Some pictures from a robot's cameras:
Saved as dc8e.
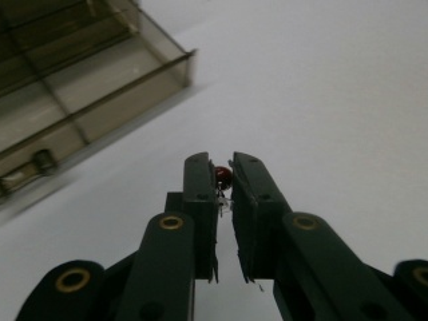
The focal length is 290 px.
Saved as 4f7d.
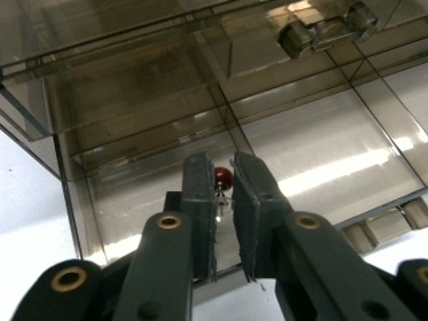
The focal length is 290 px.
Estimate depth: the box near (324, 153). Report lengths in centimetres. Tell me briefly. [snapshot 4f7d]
14.6 cm, roughly.
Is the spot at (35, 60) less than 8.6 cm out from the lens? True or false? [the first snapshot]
false
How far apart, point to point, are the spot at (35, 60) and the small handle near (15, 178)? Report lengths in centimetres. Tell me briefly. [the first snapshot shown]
Around 9.0 cm.
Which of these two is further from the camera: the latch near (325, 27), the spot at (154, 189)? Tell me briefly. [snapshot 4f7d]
Probably the spot at (154, 189).
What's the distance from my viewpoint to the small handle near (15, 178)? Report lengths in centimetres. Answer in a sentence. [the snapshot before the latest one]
It's 13.1 cm away.
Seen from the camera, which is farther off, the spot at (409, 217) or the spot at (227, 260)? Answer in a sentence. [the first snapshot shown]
The spot at (409, 217) is the more distant one.
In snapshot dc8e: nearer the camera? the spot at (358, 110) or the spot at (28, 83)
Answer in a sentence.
The spot at (28, 83) is nearer.
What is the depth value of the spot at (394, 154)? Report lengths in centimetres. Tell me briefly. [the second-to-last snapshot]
Roughly 18.9 cm.
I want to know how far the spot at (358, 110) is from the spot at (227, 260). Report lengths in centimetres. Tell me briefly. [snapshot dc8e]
Somewhere around 13.5 cm.
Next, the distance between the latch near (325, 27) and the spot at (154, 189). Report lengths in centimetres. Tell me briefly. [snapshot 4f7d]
Roughly 9.5 cm in a straight line.
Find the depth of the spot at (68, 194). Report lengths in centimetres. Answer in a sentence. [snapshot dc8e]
It's 14.8 cm away.
